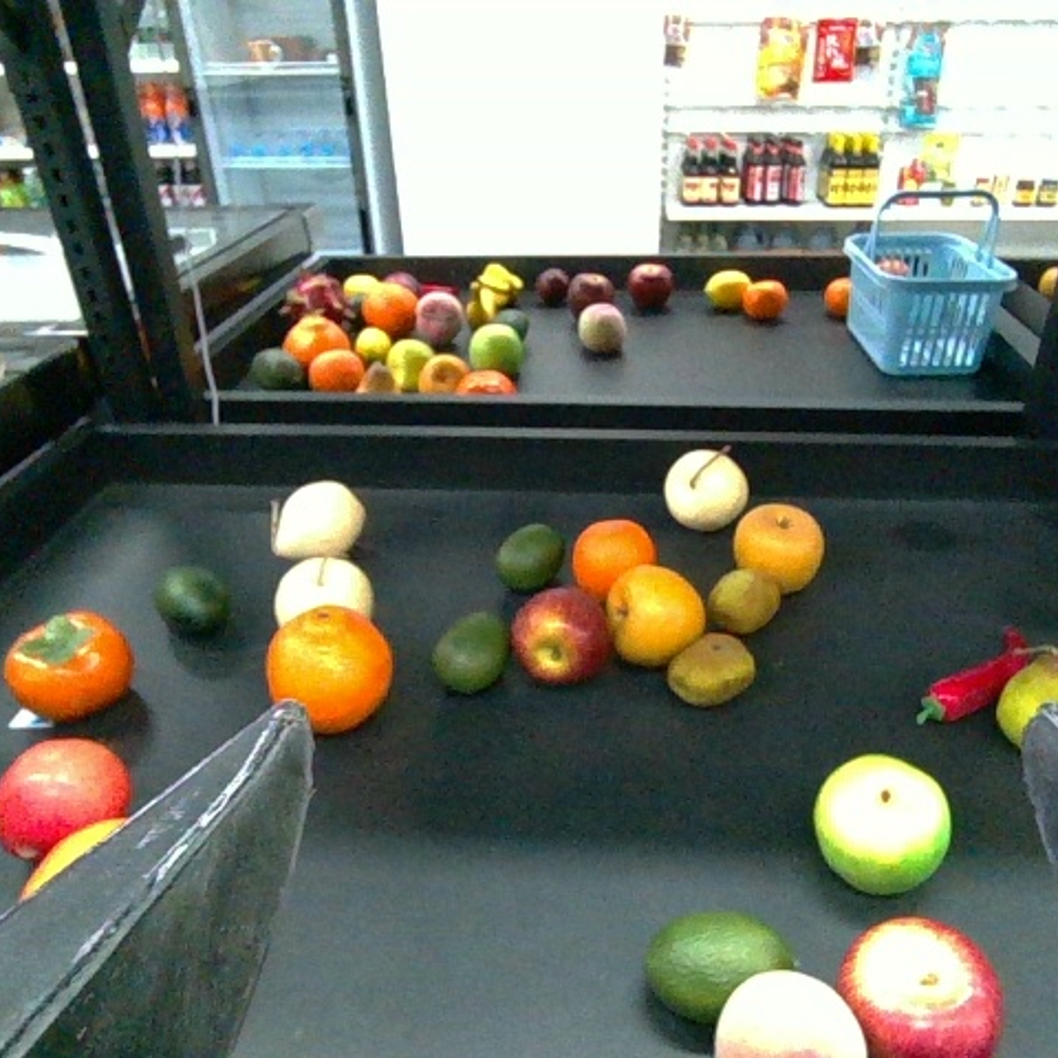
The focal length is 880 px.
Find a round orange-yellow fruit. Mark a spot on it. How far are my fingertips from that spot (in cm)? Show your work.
Where the fingertips would meet: pixel (657, 736), depth ~ 10.0 cm
Round orange-yellow fruit: pixel (653, 616), depth ~ 71.8 cm
Forward = object depth - fingertip depth = 71.8 - 10.0 = 61.8 cm
Right of the fingertips ~ 4.5 cm
Down from the fingertips ~ 4.0 cm
Straight-line distance = sqrt(forward**2 + right**2 + down**2) = sqrt(61.8**2 + 4.5**2 + 4.0**2) = 62.1 cm
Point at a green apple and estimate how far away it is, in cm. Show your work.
Location: (882, 821)
Edges: (834, 871), (929, 776)
Apparent span = sqrt((929 - 834)**2 + (871 - 776)**2) = 134 px
Real span ~ 8.5 cm
Depth = focal length * real span / apparent span = 880 * 8.5 / 134 = 55.8 cm
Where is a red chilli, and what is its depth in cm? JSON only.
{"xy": [977, 682], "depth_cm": 69.2}
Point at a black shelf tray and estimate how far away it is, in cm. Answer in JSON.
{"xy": [499, 858], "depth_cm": 58.5}
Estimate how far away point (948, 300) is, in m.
1.277
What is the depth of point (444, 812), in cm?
61.8
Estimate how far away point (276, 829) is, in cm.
9.0
